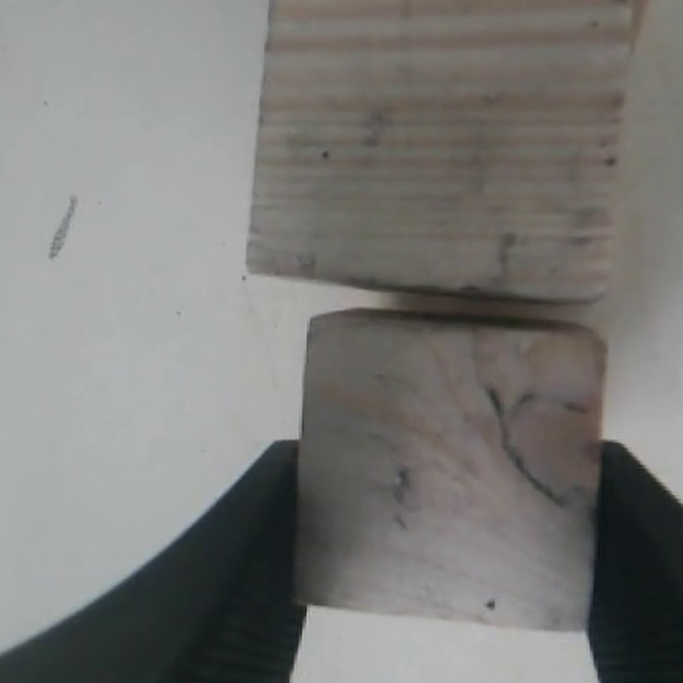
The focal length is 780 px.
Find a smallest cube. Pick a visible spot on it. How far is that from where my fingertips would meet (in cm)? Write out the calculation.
Where the fingertips would meet: pixel (438, 488), depth: about 12.0 cm
Smallest cube: pixel (448, 457), depth: about 9.5 cm
Ahead = object depth - fingertip depth = 9.5 - 12.0 = -2.5 cm
Right of the fingertips: about 0.1 cm
Down from the fingertips: about -1.0 cm
Distance = sqrt(ahead^2 + right^2 + down^2) = sqrt((-2.5)^2 + 0.1^2 + (-1.0)^2) = 2.7 cm
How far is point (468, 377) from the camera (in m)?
0.096
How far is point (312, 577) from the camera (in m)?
0.079
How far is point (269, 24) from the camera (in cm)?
10.6
